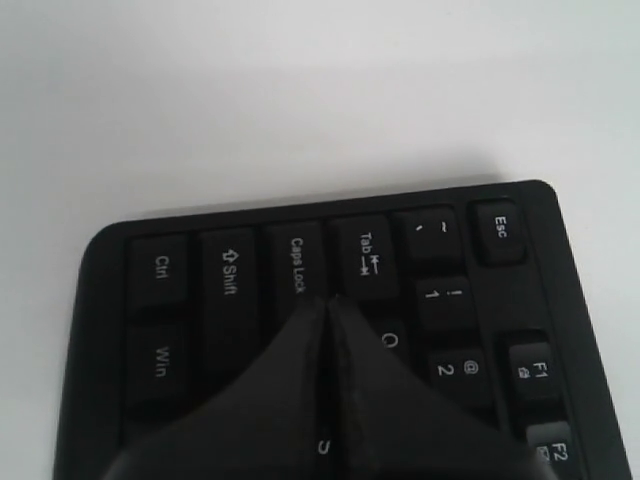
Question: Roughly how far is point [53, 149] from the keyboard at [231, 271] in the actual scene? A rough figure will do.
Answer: 8 cm

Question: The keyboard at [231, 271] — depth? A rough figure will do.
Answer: 13 cm

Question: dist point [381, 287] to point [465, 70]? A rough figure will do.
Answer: 9 cm

